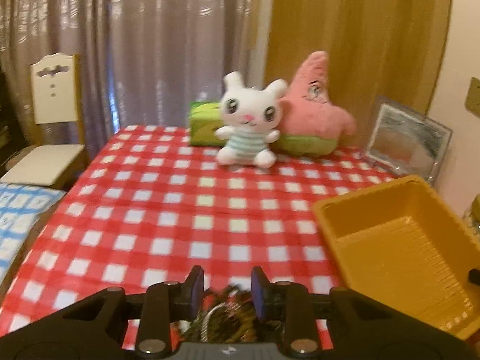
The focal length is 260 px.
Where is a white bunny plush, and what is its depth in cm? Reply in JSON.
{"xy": [251, 112], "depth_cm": 45.2}
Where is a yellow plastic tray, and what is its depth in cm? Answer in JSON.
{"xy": [400, 248], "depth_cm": 34.8}
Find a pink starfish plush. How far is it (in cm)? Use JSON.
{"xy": [309, 114], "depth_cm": 48.8}
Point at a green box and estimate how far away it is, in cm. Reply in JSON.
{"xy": [205, 120], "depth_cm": 52.0}
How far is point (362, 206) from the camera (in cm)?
36.6
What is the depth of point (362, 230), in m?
0.389
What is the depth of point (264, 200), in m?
0.443
